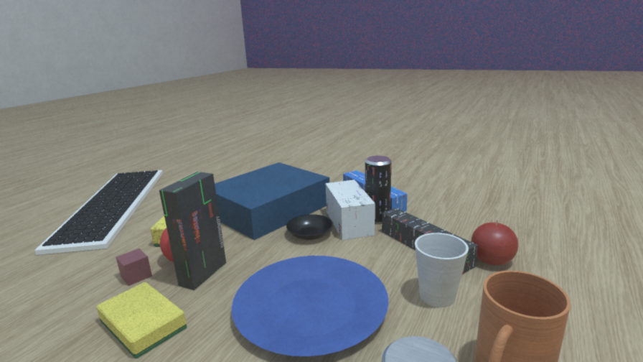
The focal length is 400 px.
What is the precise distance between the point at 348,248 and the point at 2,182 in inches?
42.49

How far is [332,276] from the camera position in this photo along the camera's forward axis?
64.7 centimetres

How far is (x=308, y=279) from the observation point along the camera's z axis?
2.129 feet

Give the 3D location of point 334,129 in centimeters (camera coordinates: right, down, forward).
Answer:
(5.1, -20.7, 160.6)

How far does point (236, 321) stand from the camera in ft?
1.776

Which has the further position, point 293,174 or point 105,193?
point 105,193

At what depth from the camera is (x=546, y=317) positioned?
0.392 meters

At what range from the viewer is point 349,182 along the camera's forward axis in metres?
0.864

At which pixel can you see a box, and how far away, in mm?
[269, 198], 803 mm

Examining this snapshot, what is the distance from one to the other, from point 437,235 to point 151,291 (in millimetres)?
436

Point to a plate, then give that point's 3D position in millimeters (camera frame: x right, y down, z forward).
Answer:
(310, 305), at (-16, 183, 587)

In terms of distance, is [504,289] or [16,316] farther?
[16,316]

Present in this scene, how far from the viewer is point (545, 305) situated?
1.498 ft

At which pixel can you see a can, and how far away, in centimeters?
(379, 184), 79.2 centimeters

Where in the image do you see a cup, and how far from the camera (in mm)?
(438, 270), 547 mm

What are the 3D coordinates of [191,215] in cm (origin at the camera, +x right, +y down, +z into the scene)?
(-20.0, 5.3, 61.4)

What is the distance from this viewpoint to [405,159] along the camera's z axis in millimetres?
1218

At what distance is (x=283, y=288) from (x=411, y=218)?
0.277m

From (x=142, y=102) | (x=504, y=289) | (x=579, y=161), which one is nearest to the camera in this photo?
(x=504, y=289)

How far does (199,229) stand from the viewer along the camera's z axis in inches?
24.92

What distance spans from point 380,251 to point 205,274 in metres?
0.308
